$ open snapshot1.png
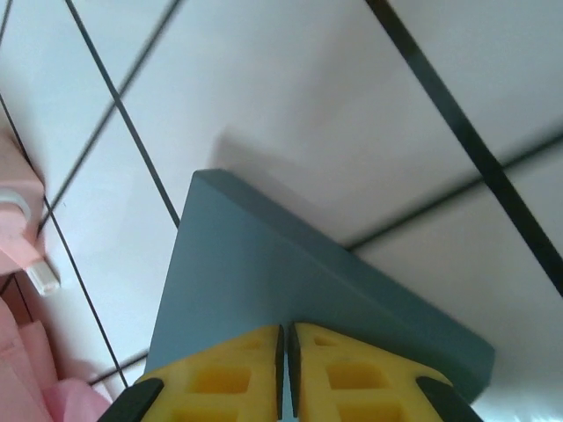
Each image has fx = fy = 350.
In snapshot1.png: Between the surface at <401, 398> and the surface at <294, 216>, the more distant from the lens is the surface at <294, 216>.
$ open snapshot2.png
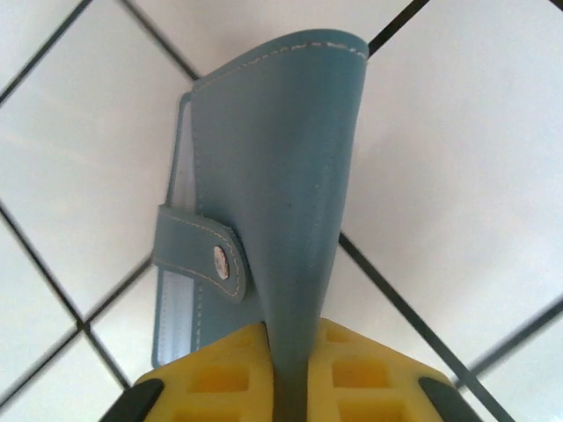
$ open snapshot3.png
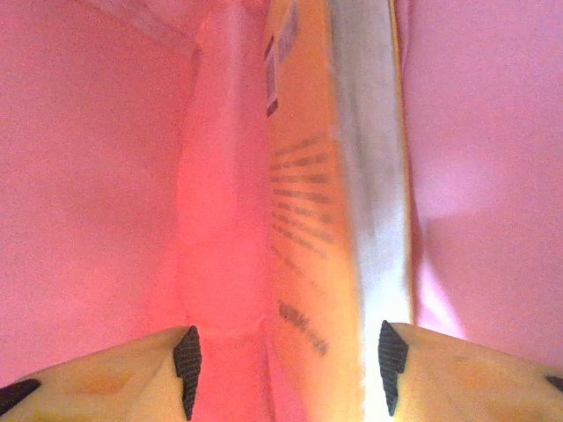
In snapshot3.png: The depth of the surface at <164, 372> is 70 millimetres.
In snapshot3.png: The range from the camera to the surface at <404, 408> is 75 millimetres.
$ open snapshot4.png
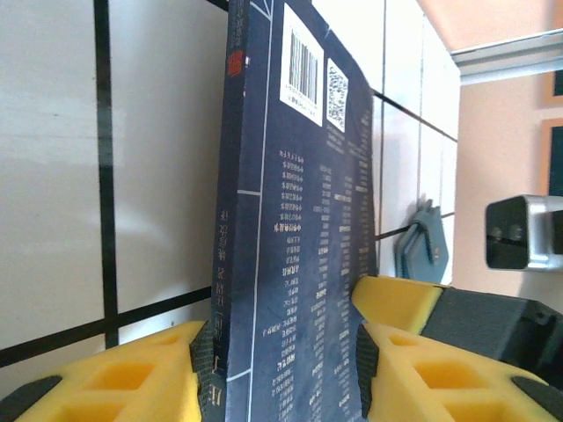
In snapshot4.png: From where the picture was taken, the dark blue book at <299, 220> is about 123 millimetres away.
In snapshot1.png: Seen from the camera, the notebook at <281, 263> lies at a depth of 93 millimetres.
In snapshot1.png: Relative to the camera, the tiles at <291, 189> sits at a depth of 104 millimetres.
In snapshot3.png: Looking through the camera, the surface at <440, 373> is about 63 millimetres away.
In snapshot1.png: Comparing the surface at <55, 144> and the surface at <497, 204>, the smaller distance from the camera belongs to the surface at <497, 204>.
